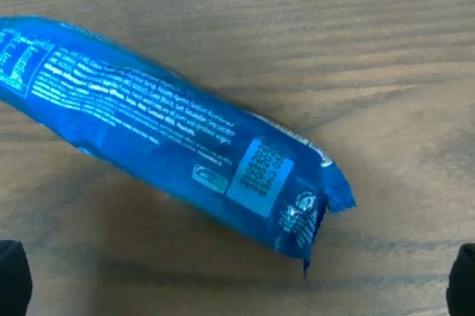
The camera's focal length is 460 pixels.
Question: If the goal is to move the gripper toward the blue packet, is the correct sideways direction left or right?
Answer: Left.

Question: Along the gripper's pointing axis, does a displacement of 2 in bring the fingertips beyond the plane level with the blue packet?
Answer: No.

